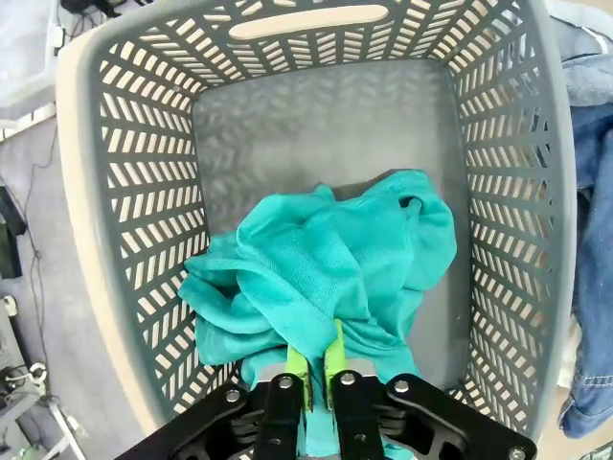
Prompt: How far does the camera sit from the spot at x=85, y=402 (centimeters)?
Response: 137.1 cm

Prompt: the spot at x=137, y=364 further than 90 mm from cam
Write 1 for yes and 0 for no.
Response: 1

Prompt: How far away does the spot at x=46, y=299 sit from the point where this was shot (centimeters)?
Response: 127.9 cm

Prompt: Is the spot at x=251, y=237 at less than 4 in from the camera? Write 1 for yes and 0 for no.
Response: 0

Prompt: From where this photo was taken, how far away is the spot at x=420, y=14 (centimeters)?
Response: 15.3 cm

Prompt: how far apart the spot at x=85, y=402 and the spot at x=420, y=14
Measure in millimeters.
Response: 1973 mm

